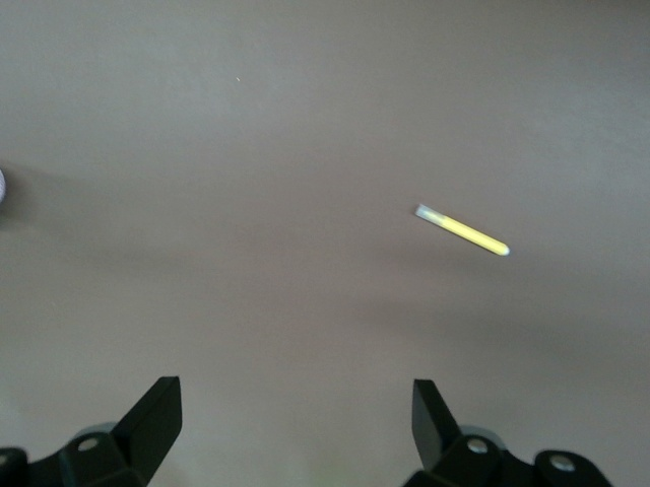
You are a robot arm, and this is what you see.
<question>At what distance from the camera does the yellow pen at (462,232) appear in inches? Round it. Digits only.</question>
<answer>20</answer>
<question>Give me the depth of pixel (233,126). In inches, please. Round it. Digits only.</question>
<answer>20</answer>
<question>How far from the camera would you say pixel (182,371) is in inches? Round it. Digits only.</question>
<answer>24</answer>
<question>In this picture, how far from the camera is pixel (575,189) in inches? Round it. Digits only.</question>
<answer>20</answer>
<question>How far into the scene is pixel (207,48), counting from the camera in inches? Round it. Digits only.</question>
<answer>19</answer>
<question>Tell me how far it is between the yellow pen at (462,232) and pixel (280,265). In inches, please. Round it. Digits only.</question>
<answer>10</answer>
<question>How long would a straight line from pixel (230,350) to pixel (207,48) be in inches? Round it. Digits only.</question>
<answer>17</answer>
<question>Between pixel (441,315) and pixel (575,189), what's the distance in inches? Round it. Digits only.</question>
<answer>9</answer>
